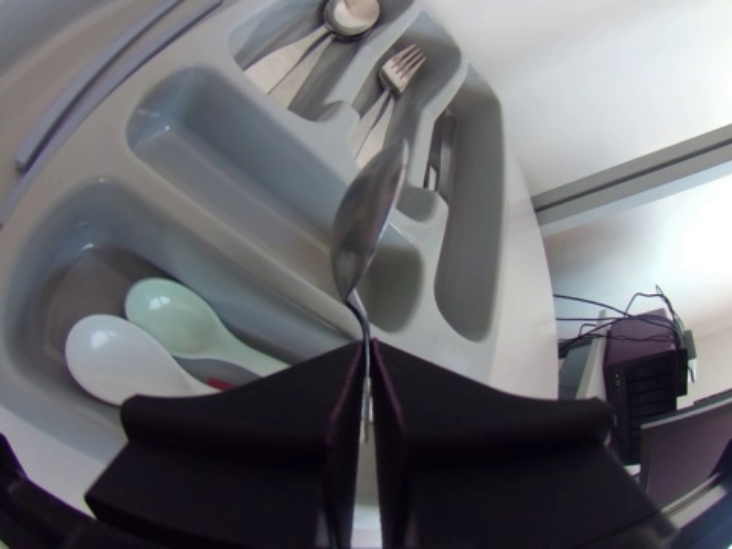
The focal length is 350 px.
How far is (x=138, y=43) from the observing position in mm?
111

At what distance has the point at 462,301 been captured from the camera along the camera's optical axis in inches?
7.44

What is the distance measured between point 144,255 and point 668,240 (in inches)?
43.30

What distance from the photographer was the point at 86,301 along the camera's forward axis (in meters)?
0.086

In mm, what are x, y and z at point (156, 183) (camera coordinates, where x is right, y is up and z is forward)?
(-56, 24, 79)

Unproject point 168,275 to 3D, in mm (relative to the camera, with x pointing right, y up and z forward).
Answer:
(-63, -1, 99)

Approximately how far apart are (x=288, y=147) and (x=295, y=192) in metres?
0.020

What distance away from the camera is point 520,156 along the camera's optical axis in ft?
2.191

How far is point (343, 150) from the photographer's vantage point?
12.6 centimetres

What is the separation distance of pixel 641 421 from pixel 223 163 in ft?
3.218

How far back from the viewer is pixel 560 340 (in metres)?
0.904

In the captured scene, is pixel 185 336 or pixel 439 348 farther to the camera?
pixel 439 348

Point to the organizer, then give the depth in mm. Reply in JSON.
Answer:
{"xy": [203, 153], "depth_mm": 115}

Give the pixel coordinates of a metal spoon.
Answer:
[366,214]

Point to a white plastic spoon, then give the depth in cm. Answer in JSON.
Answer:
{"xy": [112, 349], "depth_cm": 8.4}

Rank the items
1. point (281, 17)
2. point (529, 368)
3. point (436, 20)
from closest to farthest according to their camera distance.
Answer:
point (281, 17)
point (436, 20)
point (529, 368)

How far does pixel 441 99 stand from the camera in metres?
0.235

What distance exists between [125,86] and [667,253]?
115.6 centimetres

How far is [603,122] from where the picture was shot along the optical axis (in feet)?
1.737

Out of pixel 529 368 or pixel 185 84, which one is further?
pixel 529 368
